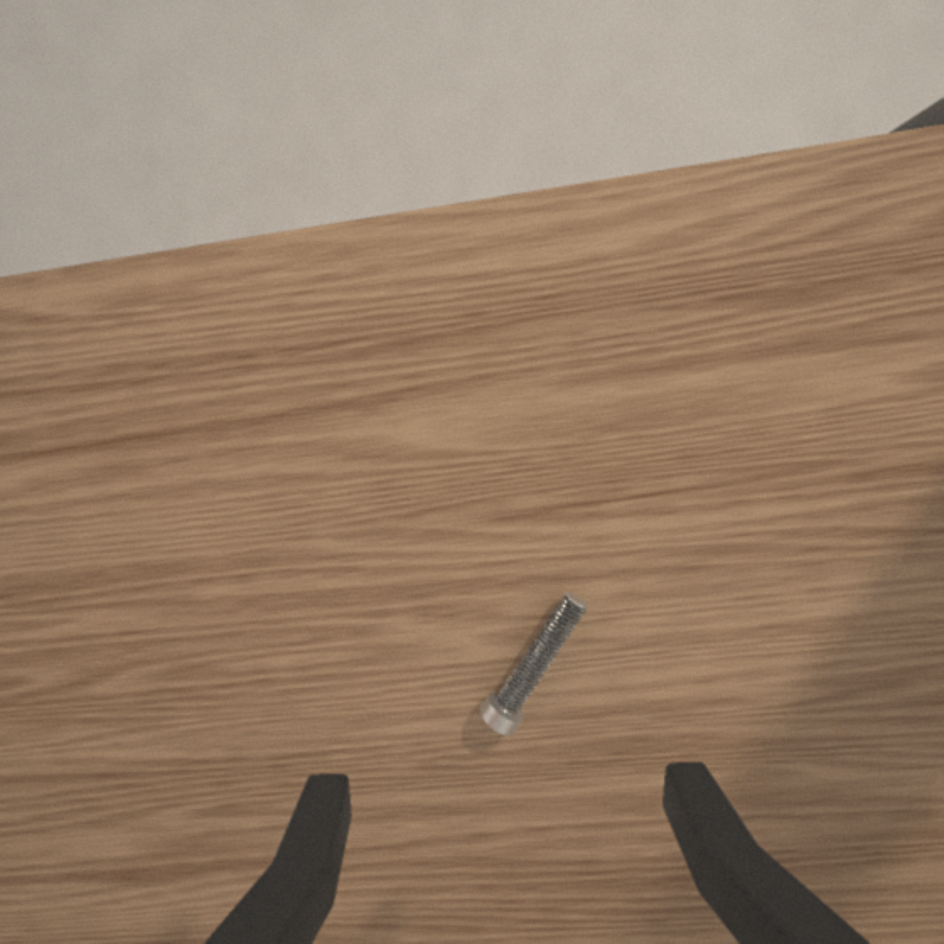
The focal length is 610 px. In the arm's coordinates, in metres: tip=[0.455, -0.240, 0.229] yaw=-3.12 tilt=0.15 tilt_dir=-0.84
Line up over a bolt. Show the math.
Bolt: at (531, 666)
Spot straight below the gripper: (511, 594)
Gap right in the image ≈ 0.008 m
Gap up in the image ≈ -0.027 m
Image right, in the arm's axes = (cos(yaw), sin(yaw)) = (cos(-3.12), sin(-3.12)) = (-1.000, -0.022)
Image up, in the arm's axes = (-sin(yaw), cos(yaw)) = (0.022, -1.000)
Move = gap right × image right + gap up × image up = 0.008 × (-1.000, -0.022) + (-0.027) × (0.022, -1.000) = (-0.009, 0.027) m
Target = tip + move = (0.455, -0.240) + (-0.009, 0.027) = (0.446, -0.213) m
Distance to move = √((-0.009)² + 0.027²) = 0.028 m
Lined up to begin with (within 0.02 m)? 0.028 ≥ 0.02, so no
